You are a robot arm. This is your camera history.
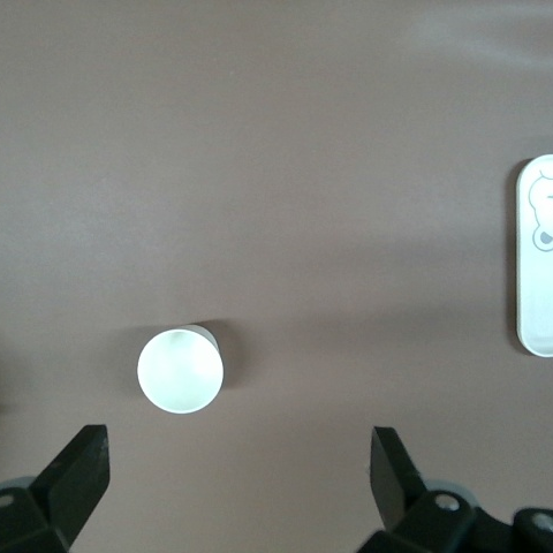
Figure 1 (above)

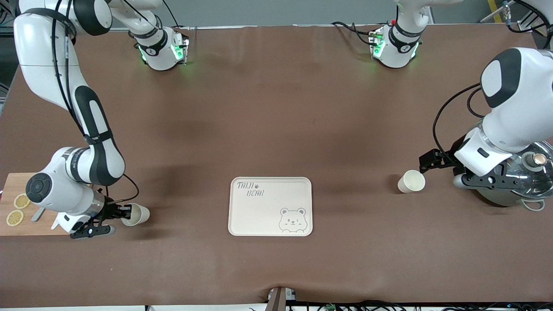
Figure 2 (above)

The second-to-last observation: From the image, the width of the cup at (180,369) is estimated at 76 millimeters.
